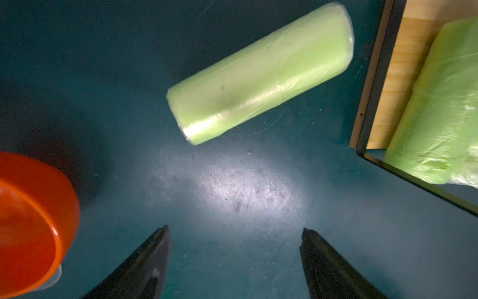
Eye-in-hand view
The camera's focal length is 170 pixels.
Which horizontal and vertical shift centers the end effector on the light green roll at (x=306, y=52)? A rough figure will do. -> 5 cm right and 9 cm up
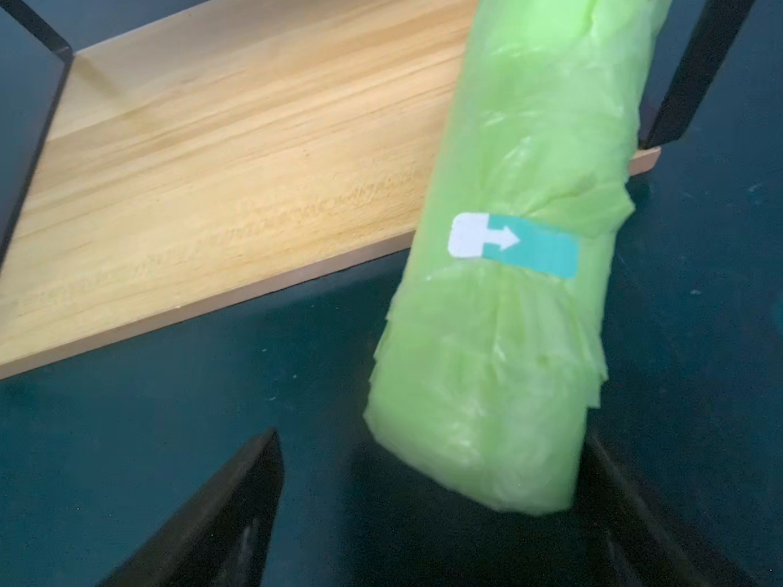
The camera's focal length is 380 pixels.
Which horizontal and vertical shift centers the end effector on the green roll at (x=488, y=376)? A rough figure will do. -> 1 cm right and 3 cm up
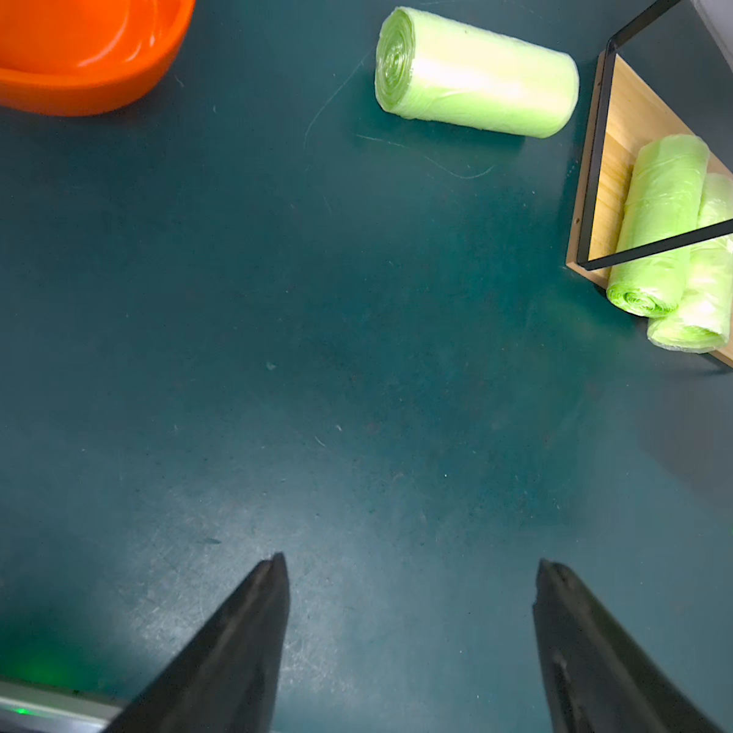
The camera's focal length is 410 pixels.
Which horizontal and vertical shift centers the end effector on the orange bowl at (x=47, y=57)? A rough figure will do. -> 15 cm left and 11 cm up
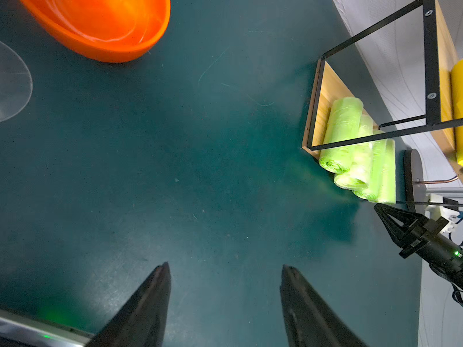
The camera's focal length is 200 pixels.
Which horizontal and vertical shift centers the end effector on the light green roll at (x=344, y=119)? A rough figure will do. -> 21 cm right and 0 cm up
